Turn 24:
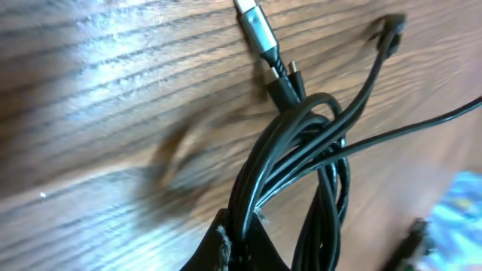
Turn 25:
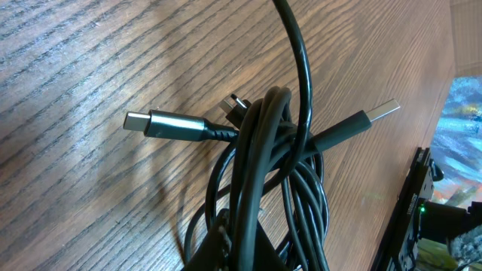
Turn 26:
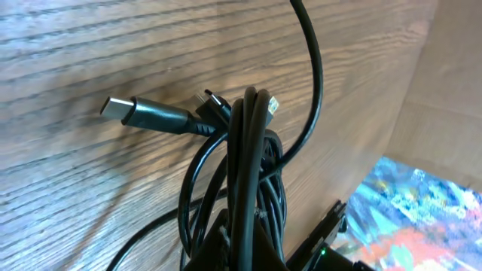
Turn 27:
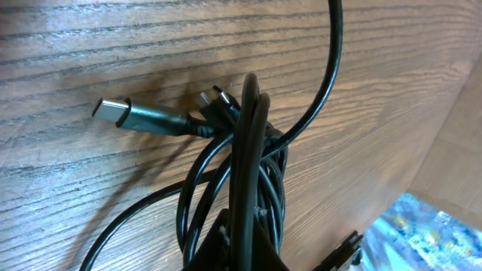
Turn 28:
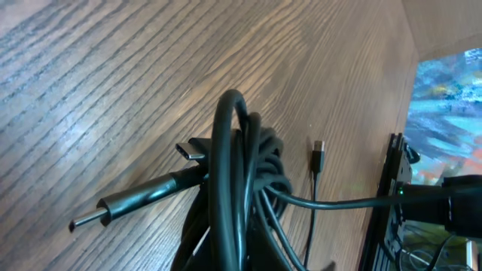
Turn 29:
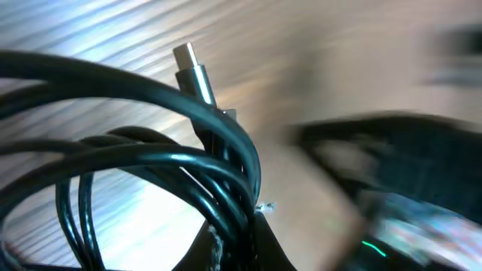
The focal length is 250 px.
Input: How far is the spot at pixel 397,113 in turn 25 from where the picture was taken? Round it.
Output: 0.41 m
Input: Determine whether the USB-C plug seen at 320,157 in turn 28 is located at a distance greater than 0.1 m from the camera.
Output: Yes
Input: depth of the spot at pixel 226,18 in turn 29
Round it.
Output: 0.18 m
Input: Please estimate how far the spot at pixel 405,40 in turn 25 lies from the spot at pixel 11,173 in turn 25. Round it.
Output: 0.54 m
